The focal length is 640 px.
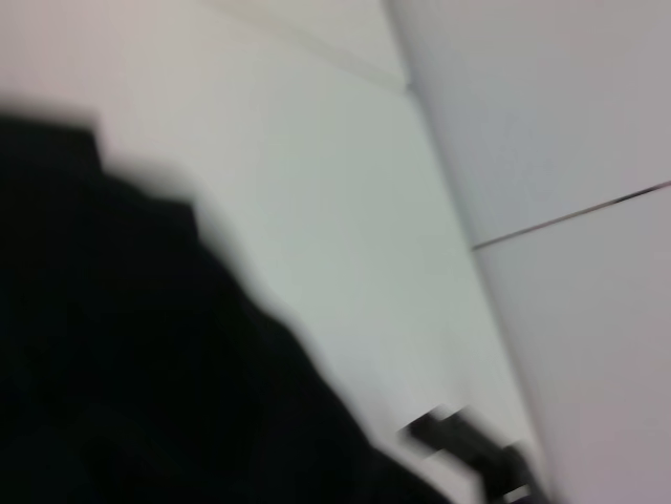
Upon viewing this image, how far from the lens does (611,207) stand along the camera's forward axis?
608 millimetres

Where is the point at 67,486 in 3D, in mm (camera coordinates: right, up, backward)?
(-80, -71, -199)

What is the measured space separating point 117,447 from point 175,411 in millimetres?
30

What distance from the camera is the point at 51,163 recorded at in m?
0.236

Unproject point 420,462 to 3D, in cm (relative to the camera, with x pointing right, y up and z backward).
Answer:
(6.1, -13.8, -42.6)

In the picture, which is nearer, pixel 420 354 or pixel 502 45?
pixel 420 354

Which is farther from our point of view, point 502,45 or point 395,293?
point 502,45

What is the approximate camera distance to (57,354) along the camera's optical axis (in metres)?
0.211

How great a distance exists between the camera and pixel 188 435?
244 millimetres

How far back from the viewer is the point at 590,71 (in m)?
0.608

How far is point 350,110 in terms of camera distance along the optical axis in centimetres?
51.1

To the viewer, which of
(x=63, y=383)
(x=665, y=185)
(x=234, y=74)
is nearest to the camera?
(x=63, y=383)

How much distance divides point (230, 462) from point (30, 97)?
161mm

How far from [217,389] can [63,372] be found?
2.84 inches

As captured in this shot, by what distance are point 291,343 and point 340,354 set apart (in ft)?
0.193

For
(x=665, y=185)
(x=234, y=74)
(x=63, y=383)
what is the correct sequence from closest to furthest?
(x=63, y=383), (x=234, y=74), (x=665, y=185)

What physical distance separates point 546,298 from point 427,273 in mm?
184

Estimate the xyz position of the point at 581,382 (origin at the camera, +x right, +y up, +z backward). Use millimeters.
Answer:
(255, -129, -650)

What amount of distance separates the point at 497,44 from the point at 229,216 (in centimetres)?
43.5

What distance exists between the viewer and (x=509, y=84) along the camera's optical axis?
2.114 ft

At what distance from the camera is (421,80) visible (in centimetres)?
68.8

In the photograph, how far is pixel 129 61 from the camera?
30.2 centimetres

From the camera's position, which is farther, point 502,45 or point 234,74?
point 502,45
